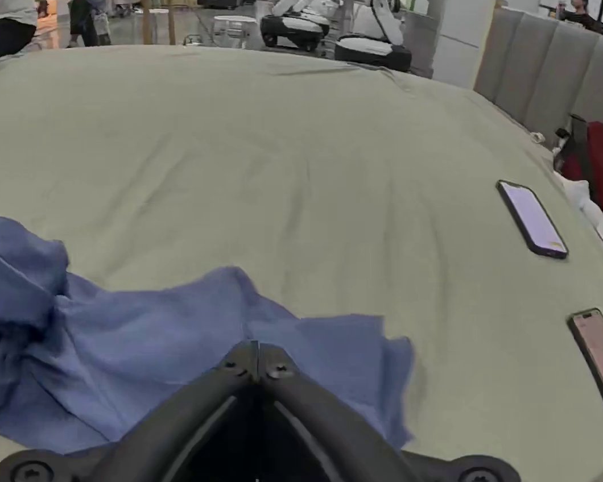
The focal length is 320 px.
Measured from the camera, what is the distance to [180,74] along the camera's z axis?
626 mm

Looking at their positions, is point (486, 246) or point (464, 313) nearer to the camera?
point (464, 313)

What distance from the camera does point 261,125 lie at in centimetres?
47.7

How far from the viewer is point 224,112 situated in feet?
1.618

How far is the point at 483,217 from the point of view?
39.4 cm

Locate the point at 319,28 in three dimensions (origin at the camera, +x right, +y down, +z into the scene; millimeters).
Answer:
(254, -2327, 3058)

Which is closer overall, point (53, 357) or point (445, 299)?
point (53, 357)

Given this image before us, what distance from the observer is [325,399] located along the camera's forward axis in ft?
0.247

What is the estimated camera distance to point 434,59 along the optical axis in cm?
256.2

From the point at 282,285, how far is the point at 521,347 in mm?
232

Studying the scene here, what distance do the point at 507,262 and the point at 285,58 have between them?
2.700 ft

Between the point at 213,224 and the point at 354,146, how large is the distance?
0.275m

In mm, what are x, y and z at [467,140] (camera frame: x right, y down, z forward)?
(350, -198, 598)

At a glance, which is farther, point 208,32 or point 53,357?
point 208,32

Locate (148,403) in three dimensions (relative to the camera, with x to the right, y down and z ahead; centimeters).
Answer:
(-7.7, 8.8, 14.5)

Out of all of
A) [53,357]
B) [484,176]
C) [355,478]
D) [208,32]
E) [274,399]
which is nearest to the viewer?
[355,478]

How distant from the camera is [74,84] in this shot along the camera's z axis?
529mm

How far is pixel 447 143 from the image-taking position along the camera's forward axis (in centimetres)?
56.2

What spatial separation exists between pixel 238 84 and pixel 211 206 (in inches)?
16.55

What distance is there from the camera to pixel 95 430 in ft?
0.435

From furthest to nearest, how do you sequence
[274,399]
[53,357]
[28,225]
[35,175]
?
1. [35,175]
2. [28,225]
3. [53,357]
4. [274,399]

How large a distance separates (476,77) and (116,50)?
4.100 feet

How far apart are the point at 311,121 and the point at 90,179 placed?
356 millimetres
